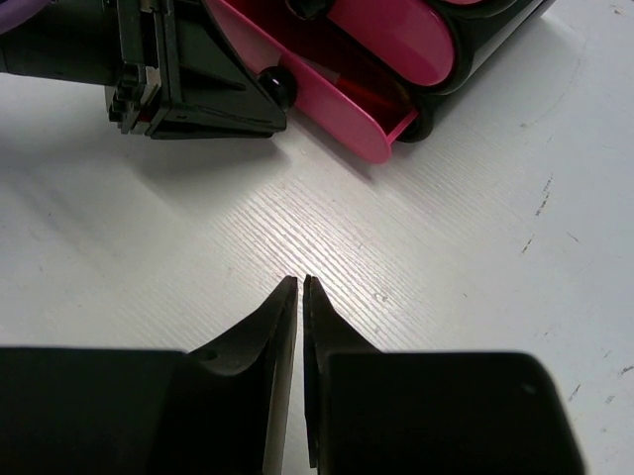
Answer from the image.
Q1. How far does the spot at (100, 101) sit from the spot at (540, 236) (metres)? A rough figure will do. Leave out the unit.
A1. 0.35

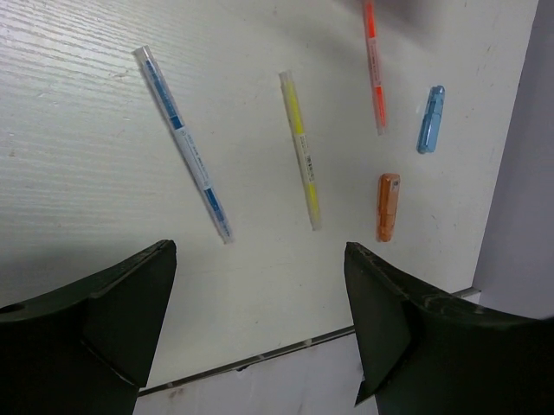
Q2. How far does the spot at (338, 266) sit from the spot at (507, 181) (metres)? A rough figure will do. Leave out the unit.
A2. 0.50

